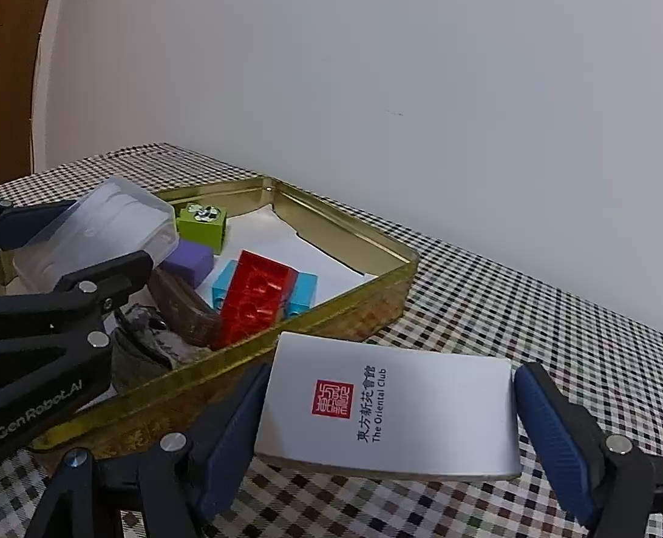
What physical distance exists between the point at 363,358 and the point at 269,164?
0.57 meters

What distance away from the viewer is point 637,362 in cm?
36.3

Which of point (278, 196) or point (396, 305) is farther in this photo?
point (278, 196)

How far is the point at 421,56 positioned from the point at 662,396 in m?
0.55

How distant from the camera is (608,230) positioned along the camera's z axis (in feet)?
1.31

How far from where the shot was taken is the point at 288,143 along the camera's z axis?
60.0cm

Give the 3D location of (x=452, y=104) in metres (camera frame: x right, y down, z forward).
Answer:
(0.157, -0.223, 0.452)

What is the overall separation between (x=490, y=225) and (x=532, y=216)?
6.1 cm

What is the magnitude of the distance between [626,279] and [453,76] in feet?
1.22

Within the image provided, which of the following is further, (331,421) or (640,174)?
(640,174)

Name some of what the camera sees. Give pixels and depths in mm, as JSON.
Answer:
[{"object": "flat white card box", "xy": [395, 409], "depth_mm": 101}]

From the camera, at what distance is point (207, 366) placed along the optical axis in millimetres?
180

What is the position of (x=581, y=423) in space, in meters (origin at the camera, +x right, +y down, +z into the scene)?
(0.059, 0.038, 0.070)

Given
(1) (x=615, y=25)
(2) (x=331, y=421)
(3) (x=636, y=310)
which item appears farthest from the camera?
(3) (x=636, y=310)

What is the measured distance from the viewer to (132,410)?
0.480ft

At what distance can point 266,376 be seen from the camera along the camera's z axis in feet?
0.36

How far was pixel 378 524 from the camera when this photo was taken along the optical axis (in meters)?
0.18

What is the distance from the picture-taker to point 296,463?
0.10 metres
